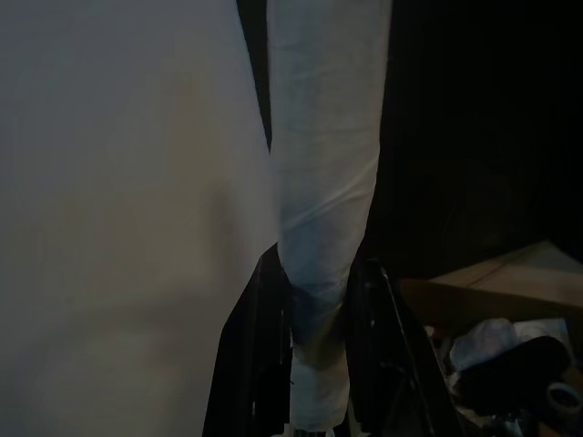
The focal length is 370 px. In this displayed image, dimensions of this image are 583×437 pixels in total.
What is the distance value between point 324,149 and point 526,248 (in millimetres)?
1105

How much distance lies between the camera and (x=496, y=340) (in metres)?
0.789

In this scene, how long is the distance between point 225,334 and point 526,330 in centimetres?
89.7

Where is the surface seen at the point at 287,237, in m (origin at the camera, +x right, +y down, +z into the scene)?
(-0.001, 0.004, 0.075)

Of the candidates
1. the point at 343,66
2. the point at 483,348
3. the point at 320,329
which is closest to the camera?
the point at 343,66

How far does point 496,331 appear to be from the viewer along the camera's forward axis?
80.0cm

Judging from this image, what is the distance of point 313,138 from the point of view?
0.219 ft

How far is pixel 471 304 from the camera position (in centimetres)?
82.4

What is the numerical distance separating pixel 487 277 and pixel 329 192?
41.83 inches

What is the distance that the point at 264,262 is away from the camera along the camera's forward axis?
0.271 ft

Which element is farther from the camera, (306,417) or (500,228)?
(500,228)

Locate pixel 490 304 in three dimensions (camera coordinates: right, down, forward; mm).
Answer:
(439, 188, 808)

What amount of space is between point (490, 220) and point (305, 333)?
2.986ft

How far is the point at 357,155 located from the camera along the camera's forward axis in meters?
0.068

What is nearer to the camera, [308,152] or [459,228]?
[308,152]

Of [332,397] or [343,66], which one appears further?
[332,397]

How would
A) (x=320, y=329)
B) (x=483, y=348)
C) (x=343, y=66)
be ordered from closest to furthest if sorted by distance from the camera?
(x=343, y=66) → (x=320, y=329) → (x=483, y=348)

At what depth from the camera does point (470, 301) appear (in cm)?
82.1

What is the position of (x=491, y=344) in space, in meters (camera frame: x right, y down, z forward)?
(0.431, 0.270, 0.789)

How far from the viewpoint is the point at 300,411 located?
4.23 inches

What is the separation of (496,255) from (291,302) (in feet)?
3.370

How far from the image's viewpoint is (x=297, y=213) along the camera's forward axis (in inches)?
2.86
